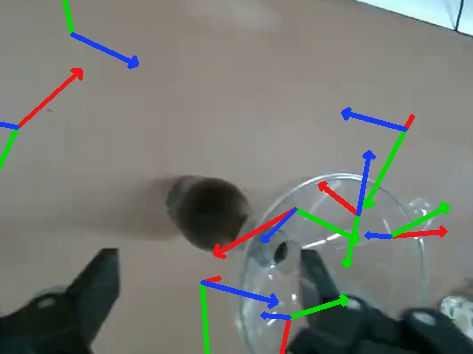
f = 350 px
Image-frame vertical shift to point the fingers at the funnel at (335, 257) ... down
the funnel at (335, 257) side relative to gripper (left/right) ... right
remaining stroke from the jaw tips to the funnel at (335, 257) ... 19.4 cm
